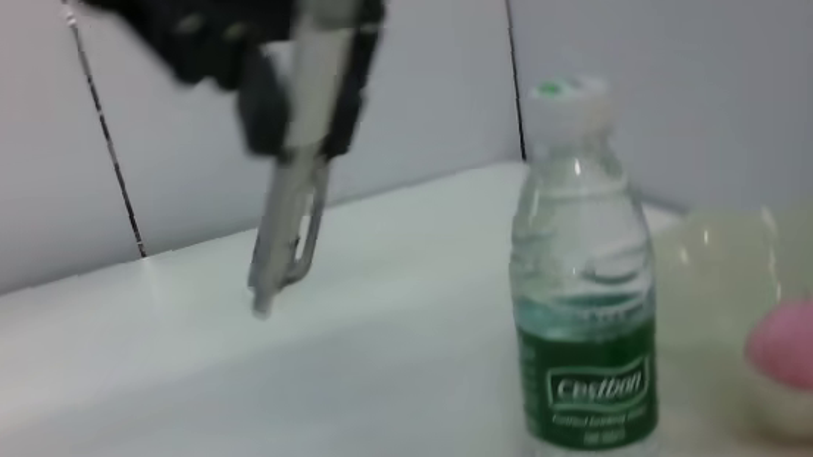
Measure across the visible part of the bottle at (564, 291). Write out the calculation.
Actual span ≈ 5.5 cm
Edge pixels: (514, 294), (654, 288)
Span in pixels = √((654 − 514)² + (294 − 288)²) = 140 px
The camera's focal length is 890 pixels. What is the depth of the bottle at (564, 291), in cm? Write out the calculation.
Distance from the camera = focal length × actual span / span in pixels = 890 × 5.5 / 140 = 35.0 cm
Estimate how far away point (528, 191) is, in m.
0.361
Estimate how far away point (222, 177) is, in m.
0.826
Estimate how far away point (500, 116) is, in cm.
90.3
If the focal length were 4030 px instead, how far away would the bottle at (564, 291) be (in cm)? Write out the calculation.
Distance from the camera = focal length × actual span / span in pixels = 4030 × 5.5 / 140 = 158.3 cm
